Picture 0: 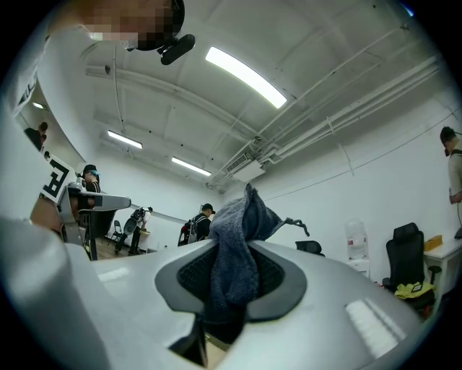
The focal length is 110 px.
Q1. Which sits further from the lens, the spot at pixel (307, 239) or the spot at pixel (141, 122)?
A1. The spot at pixel (141, 122).

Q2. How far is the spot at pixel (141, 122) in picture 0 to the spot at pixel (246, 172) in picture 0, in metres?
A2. About 3.3 m.

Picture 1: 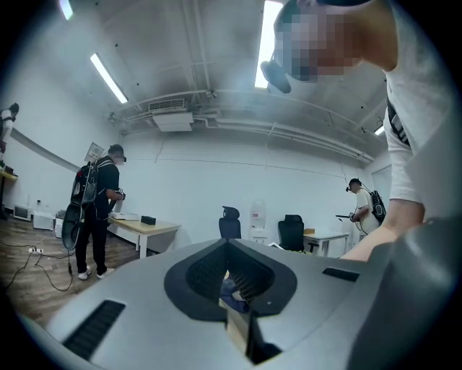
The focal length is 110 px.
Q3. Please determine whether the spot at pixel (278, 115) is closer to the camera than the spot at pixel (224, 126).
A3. No.

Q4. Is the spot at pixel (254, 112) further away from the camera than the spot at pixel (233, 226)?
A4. Yes.

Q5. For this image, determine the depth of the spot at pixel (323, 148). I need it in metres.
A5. About 2.5 m.

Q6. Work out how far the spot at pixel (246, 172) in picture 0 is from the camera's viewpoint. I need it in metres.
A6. About 3.0 m.

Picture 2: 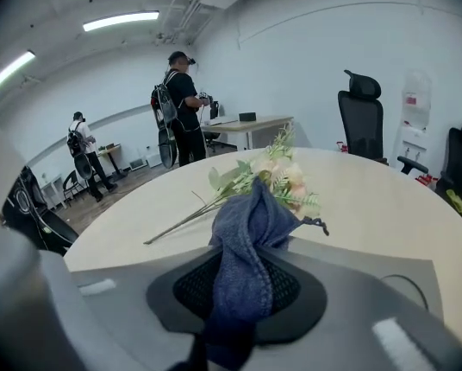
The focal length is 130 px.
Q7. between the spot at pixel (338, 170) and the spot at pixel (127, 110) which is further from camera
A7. The spot at pixel (127, 110).

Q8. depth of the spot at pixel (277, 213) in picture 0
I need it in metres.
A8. About 2.3 m.

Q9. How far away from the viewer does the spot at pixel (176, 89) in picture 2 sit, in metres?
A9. About 1.1 m.

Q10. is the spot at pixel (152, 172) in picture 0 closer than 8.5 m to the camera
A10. Yes.

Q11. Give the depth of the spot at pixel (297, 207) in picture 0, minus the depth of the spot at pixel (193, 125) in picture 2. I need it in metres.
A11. 0.6 m.

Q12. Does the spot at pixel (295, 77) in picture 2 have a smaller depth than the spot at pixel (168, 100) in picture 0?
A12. Yes.

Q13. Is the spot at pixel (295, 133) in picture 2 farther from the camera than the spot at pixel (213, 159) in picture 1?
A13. No.

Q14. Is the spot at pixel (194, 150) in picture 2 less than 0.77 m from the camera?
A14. No.

